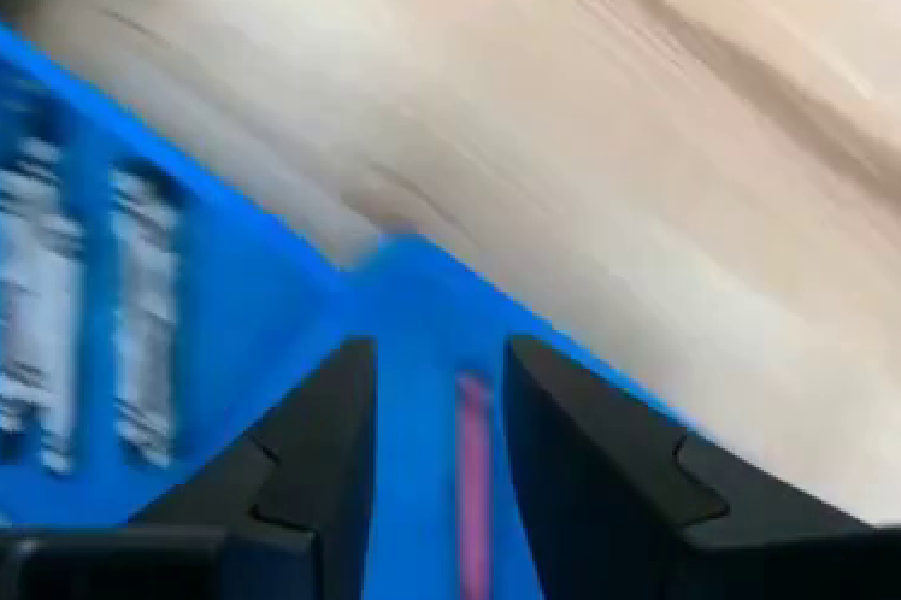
how far is the pinkish-red crayon at (473, 478) in front of gripper along the direction its pointing
Tell me briefly. Answer: 86 millimetres from the fingertips.
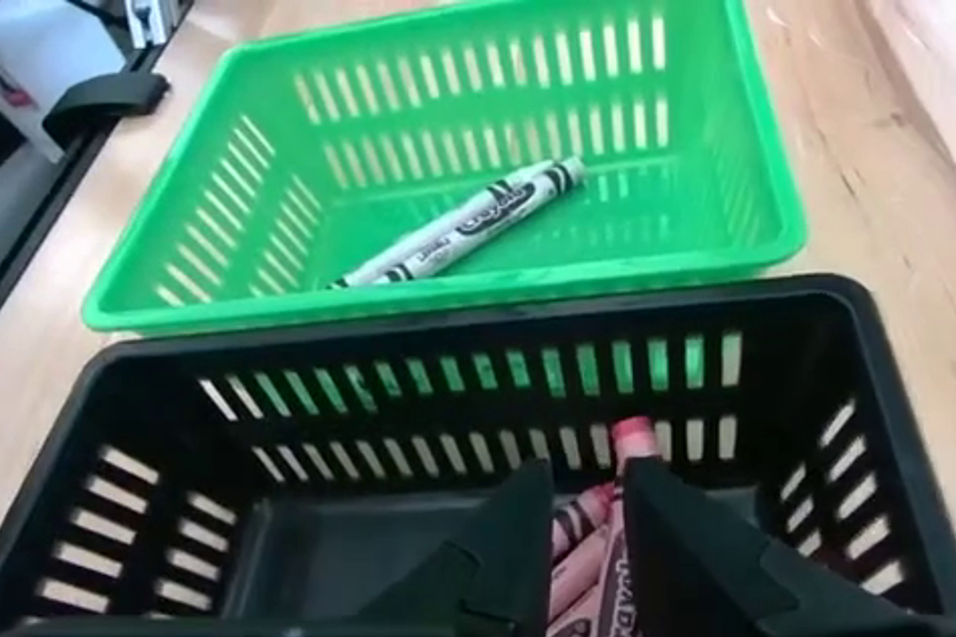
how far is the black basket at (154, 437) in front of gripper along the direction its pointing
Tell me briefly. Answer: 33 millimetres from the fingertips.
